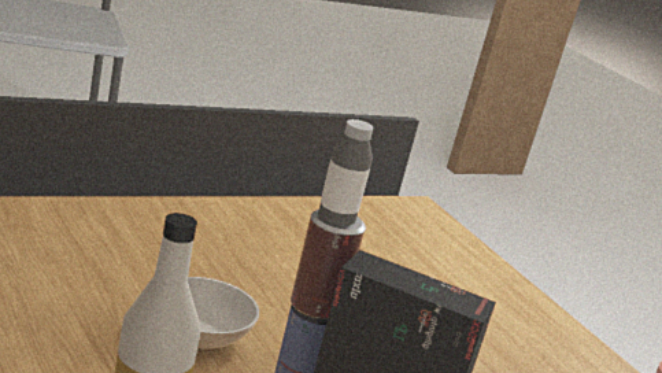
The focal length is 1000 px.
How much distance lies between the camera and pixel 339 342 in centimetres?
114.3

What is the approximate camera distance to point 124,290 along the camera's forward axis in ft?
4.588

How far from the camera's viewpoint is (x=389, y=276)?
1122mm

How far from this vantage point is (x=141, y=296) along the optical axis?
968 millimetres

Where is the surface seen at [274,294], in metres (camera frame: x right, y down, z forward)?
(-0.083, 0.160, 1.484)

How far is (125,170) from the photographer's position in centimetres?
177.7

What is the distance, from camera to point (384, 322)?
3.655 ft

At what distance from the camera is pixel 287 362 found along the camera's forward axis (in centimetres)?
122.6

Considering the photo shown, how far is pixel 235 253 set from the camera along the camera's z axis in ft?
5.175

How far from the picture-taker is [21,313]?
1289mm

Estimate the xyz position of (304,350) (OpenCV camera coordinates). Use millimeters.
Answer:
(-32, 198, 1210)
